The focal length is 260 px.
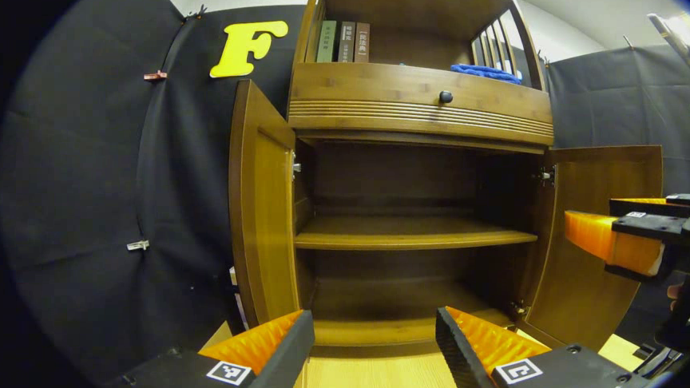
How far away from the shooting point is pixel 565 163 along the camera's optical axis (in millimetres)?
361

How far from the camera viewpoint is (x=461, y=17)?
0.605 meters

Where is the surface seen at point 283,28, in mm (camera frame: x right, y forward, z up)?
(-278, 818, 763)

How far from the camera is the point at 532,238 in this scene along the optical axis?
17.58 inches

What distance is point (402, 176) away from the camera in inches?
30.91

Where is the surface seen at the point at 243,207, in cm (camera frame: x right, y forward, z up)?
(-7.3, 17.3, -1.1)

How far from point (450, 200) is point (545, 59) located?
4.098ft

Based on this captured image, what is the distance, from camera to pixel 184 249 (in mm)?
833

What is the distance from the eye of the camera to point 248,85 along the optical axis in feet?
0.538

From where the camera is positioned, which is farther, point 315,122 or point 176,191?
point 176,191

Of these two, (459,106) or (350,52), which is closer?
(459,106)

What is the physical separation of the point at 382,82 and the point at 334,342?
646mm

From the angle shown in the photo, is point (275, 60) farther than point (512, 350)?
Yes

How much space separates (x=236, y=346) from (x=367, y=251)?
29.73 inches

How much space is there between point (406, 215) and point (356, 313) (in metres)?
0.359

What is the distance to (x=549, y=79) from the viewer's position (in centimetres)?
93.7

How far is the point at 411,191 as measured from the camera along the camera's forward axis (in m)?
0.790

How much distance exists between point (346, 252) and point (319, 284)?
0.554 ft

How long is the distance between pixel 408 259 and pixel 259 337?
2.577 feet

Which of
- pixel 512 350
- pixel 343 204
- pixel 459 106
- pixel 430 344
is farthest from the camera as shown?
pixel 343 204

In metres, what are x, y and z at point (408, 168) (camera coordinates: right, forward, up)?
(0.200, 0.784, 0.091)

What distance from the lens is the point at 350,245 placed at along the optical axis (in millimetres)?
448

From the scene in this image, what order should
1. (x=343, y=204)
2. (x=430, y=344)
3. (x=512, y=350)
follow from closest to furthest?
(x=512, y=350) < (x=430, y=344) < (x=343, y=204)
